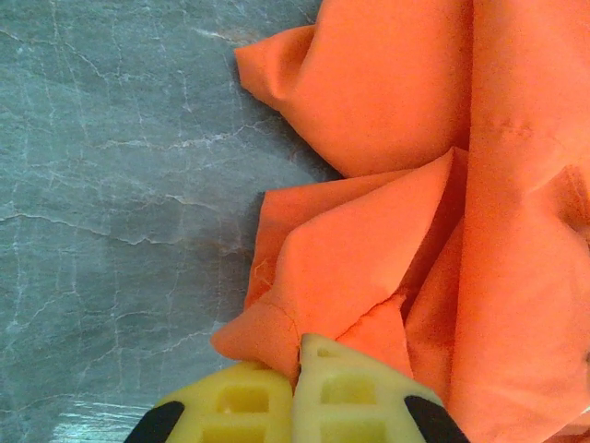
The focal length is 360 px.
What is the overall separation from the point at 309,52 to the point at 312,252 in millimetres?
93

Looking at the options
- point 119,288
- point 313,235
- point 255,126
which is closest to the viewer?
point 313,235

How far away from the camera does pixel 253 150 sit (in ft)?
0.586

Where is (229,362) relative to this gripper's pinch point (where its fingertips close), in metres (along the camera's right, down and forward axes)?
(-0.031, 0.033, 0.081)

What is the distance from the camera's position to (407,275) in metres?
0.163

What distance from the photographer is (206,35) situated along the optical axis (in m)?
0.169

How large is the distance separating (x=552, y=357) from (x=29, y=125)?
230 millimetres

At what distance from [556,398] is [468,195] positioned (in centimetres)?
9.1

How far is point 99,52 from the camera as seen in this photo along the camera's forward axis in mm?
152

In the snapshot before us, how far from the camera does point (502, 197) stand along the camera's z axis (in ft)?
0.462

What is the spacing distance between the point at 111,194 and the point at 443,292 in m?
0.152

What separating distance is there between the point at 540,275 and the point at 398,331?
6.0 centimetres

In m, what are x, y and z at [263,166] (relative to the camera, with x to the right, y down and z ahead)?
(-0.014, -0.028, 0.181)

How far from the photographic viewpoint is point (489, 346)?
145mm

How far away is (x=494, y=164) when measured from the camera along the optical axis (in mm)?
143

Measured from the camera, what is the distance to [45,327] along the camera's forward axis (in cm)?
14.6

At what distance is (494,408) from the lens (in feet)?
0.486

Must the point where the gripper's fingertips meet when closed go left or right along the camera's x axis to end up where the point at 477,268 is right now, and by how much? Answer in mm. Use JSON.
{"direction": "right", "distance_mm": 75}

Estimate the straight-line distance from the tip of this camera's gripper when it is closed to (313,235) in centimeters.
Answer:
5.1

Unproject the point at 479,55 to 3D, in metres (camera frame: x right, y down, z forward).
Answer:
(0.079, -0.070, 0.151)

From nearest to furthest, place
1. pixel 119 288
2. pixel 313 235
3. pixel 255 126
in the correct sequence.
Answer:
pixel 313 235 < pixel 119 288 < pixel 255 126

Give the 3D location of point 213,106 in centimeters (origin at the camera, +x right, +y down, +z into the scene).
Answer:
(-3.6, -5.5, 17.1)

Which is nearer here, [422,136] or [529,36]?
[529,36]

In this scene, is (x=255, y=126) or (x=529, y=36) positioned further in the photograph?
(x=255, y=126)

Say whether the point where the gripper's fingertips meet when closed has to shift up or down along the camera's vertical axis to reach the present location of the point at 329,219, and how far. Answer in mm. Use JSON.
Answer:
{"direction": "up", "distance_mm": 36}

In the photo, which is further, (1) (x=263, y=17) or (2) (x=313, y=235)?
(1) (x=263, y=17)

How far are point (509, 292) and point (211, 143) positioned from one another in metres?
0.142
